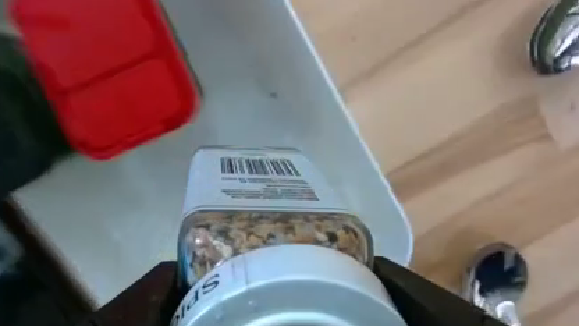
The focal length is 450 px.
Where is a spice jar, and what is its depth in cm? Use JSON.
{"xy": [263, 202], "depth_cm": 10.3}
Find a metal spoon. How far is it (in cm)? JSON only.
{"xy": [569, 29], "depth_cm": 21.9}
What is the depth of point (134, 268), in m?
0.260
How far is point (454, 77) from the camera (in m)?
0.243
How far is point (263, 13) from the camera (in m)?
0.231
